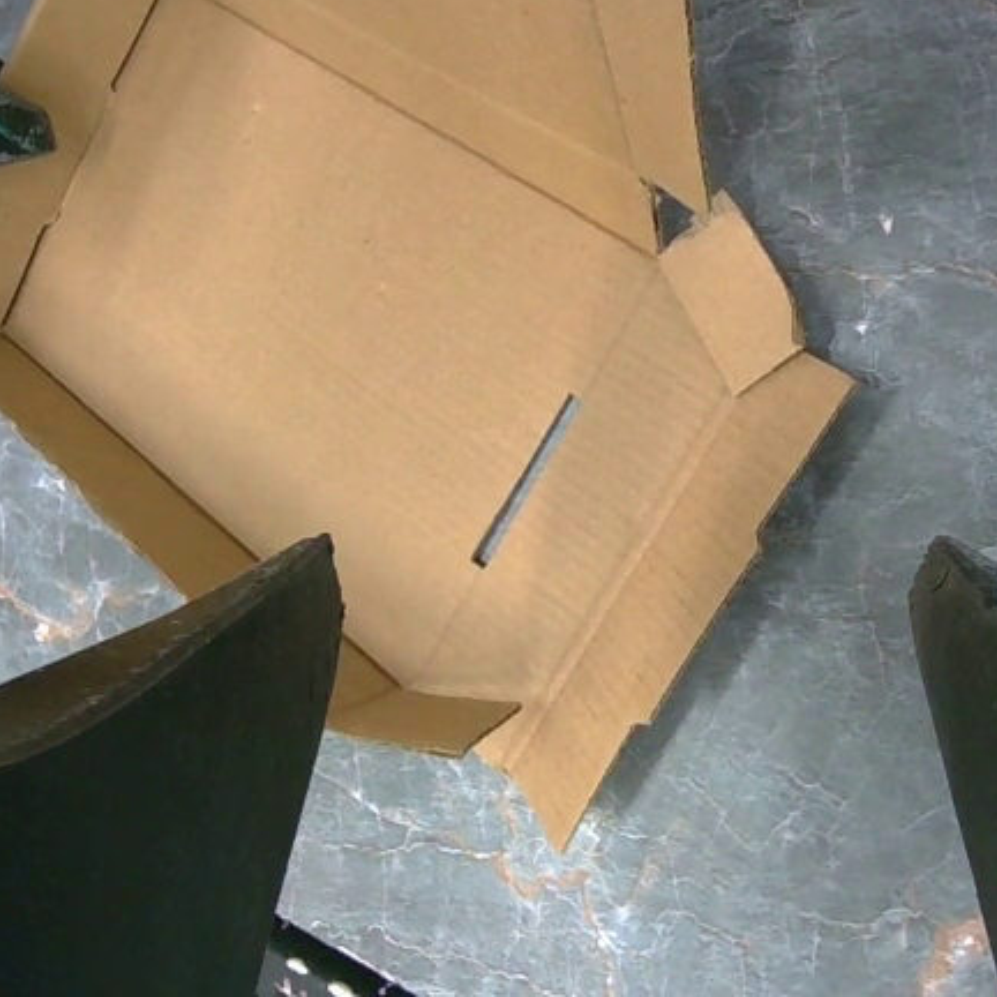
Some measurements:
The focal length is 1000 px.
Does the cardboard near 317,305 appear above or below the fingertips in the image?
Above.
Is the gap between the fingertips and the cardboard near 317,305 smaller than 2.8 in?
No.
